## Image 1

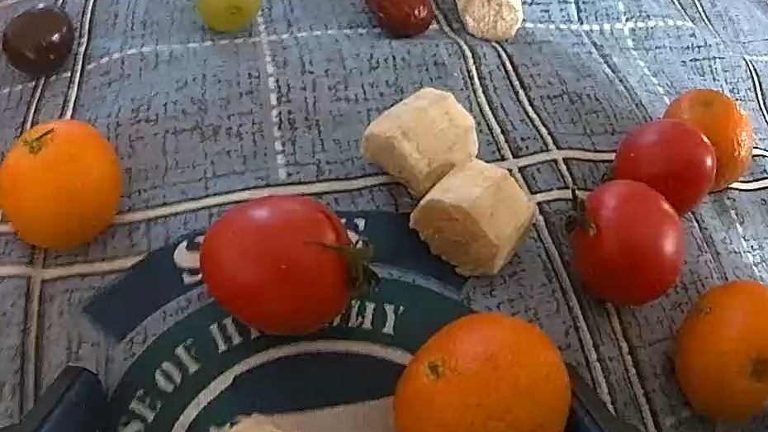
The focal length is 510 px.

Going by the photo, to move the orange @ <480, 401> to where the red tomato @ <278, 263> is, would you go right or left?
left
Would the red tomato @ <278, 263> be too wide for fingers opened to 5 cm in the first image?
no
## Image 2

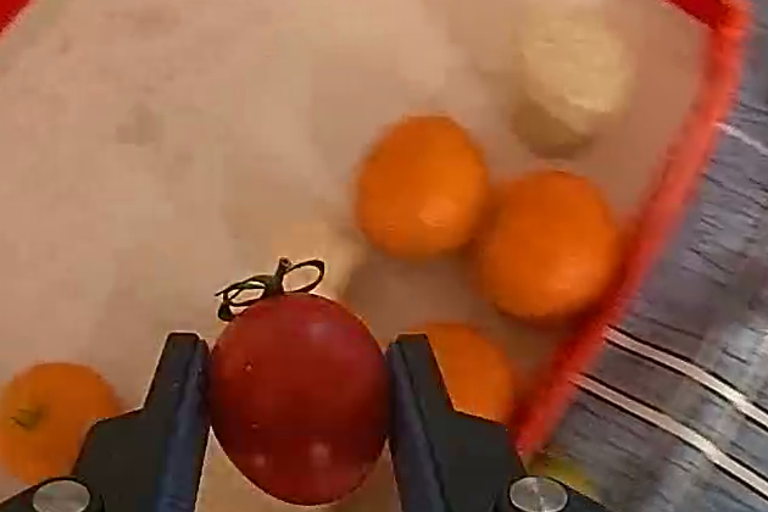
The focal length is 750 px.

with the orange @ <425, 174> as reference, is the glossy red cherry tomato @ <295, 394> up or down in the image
down
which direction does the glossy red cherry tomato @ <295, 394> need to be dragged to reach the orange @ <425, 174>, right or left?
right
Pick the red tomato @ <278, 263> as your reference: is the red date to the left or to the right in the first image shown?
right
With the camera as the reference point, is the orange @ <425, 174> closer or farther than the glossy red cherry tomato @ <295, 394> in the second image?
farther
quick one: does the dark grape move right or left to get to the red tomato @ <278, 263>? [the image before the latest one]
right
